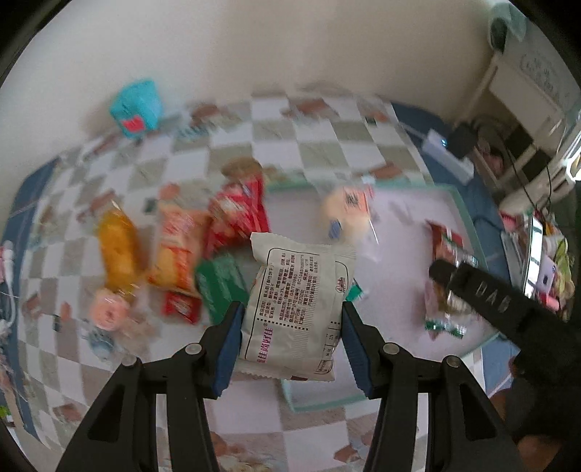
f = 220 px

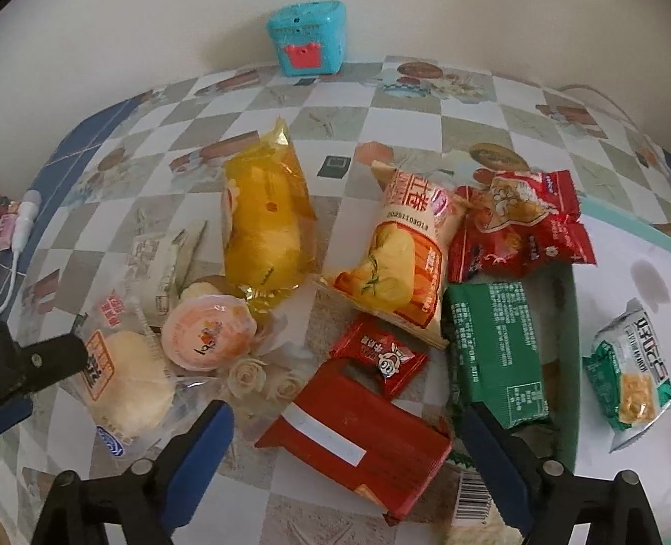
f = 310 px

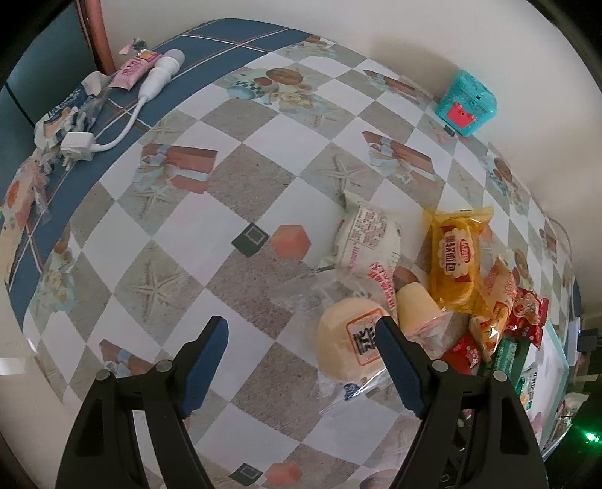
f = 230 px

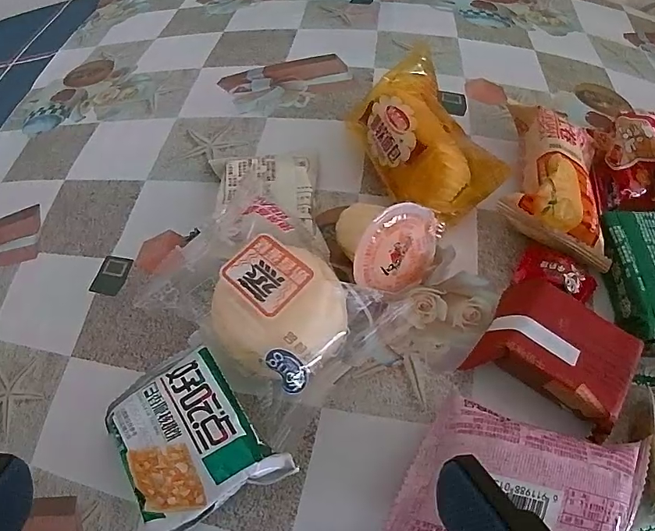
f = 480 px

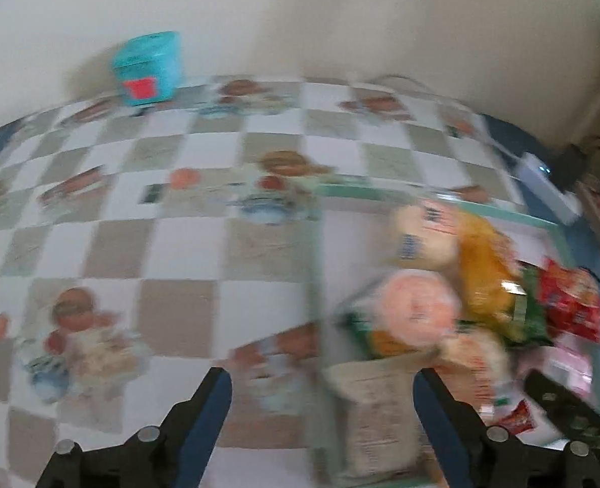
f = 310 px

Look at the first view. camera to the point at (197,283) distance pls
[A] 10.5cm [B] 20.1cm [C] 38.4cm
[B] 20.1cm
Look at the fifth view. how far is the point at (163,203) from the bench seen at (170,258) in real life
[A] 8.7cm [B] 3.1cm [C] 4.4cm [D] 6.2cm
[D] 6.2cm
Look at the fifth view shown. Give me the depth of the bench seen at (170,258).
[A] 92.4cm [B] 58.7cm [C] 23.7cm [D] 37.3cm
[C] 23.7cm
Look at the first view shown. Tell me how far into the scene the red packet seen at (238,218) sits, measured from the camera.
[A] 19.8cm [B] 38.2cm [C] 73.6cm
[A] 19.8cm
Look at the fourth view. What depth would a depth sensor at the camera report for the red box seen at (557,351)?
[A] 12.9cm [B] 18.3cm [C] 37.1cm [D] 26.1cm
[B] 18.3cm
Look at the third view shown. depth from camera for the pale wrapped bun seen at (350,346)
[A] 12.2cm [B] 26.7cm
[A] 12.2cm
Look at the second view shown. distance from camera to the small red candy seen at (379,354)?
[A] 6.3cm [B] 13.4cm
[B] 13.4cm
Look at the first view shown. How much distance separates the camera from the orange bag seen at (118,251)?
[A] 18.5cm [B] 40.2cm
[A] 18.5cm
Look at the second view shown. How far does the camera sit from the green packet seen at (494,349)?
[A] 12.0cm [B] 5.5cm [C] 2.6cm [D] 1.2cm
[A] 12.0cm
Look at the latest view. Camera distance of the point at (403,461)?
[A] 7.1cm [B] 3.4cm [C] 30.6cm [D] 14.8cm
[D] 14.8cm
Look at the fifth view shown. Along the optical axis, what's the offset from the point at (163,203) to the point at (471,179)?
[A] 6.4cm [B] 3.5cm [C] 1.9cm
[A] 6.4cm
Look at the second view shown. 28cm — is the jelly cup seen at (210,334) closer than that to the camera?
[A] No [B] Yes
[B] Yes
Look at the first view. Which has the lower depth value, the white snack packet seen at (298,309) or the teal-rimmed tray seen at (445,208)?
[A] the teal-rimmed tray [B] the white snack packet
[B] the white snack packet
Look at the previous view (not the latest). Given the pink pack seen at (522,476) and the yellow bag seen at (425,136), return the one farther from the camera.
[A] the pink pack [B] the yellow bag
[B] the yellow bag
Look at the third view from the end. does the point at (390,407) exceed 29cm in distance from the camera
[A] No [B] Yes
[A] No
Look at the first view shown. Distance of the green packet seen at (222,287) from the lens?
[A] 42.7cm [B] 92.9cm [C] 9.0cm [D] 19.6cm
[D] 19.6cm
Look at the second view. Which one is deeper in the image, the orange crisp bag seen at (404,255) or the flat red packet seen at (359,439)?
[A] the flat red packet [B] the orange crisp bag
[B] the orange crisp bag
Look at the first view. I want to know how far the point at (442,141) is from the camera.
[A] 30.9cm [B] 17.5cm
[A] 30.9cm
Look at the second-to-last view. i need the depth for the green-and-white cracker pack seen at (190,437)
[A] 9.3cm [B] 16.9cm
[B] 16.9cm
